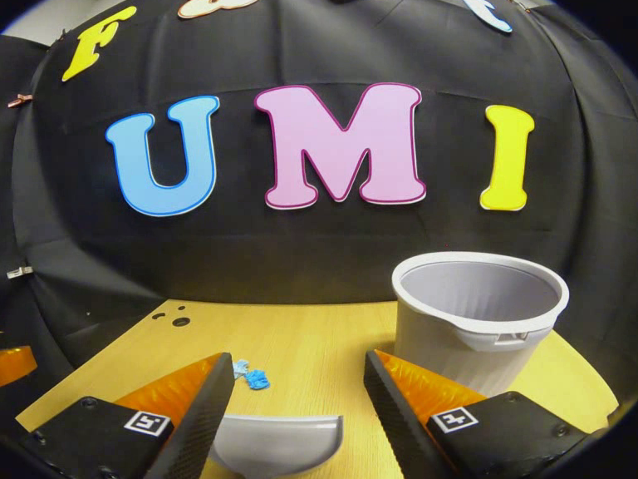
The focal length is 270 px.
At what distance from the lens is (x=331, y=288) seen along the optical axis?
2.106ft

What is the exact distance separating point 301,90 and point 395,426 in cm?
58.3

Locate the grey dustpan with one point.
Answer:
(274, 447)

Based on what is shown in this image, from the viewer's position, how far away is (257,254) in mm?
605

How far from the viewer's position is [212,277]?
2.085ft

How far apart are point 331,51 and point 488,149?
1.405 ft

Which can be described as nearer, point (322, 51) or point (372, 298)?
point (322, 51)

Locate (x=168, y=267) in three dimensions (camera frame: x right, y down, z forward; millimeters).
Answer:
(-397, 84, 620)

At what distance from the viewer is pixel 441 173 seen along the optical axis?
1.719ft

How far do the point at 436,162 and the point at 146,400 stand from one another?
0.610 metres

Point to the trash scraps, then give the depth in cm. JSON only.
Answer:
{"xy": [251, 375], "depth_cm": 40.9}

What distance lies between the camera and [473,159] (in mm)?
508

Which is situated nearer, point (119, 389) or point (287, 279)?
point (119, 389)

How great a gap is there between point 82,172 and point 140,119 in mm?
259

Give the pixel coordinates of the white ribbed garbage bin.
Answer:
[478, 314]

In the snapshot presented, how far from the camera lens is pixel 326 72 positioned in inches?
17.95

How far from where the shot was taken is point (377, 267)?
24.11 inches

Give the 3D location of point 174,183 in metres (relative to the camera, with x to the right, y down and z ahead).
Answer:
(-0.326, -0.148, 0.531)

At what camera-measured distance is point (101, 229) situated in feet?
1.837

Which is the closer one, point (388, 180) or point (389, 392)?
point (389, 392)
